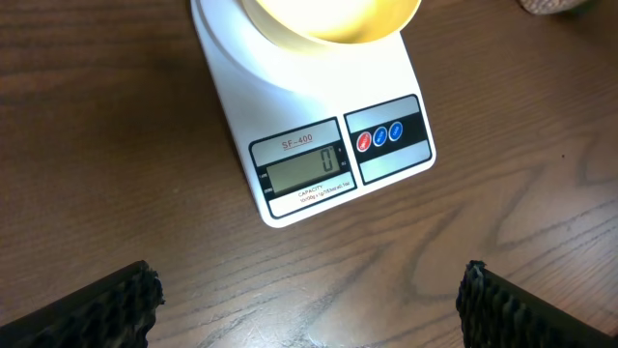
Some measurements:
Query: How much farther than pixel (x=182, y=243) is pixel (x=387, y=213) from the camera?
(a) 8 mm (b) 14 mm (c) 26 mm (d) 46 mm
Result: d
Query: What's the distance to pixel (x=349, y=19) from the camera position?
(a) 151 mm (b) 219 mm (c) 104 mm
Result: b
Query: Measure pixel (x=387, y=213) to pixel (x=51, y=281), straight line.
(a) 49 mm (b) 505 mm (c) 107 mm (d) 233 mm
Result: d
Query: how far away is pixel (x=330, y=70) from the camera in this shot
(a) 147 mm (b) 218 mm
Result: b
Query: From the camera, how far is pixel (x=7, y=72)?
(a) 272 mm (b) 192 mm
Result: b
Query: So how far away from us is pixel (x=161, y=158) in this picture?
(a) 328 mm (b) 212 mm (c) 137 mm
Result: b
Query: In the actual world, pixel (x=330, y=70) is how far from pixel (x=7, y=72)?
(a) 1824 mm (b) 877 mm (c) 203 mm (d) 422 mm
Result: c
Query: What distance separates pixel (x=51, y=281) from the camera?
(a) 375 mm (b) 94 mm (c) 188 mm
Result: c
